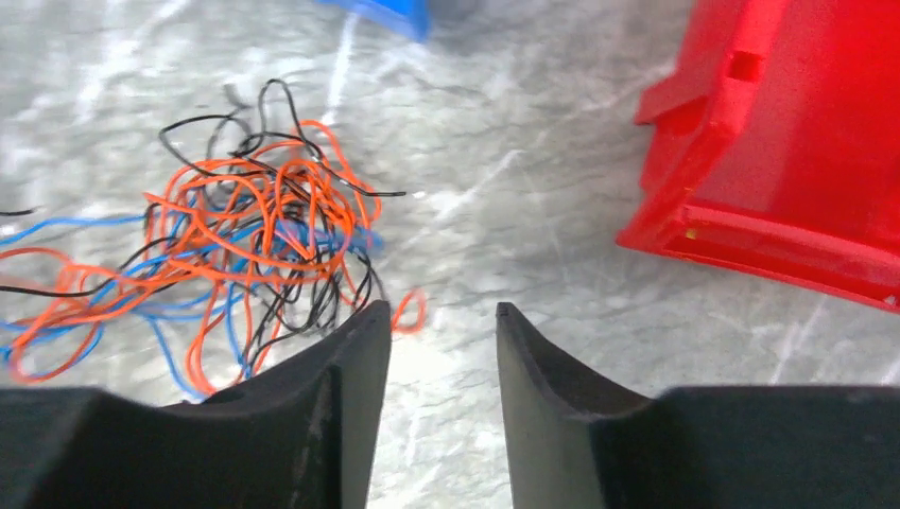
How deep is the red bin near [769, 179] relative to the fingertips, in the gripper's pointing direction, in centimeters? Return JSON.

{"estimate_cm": 6.9}

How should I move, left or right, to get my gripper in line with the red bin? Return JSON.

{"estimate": "right"}

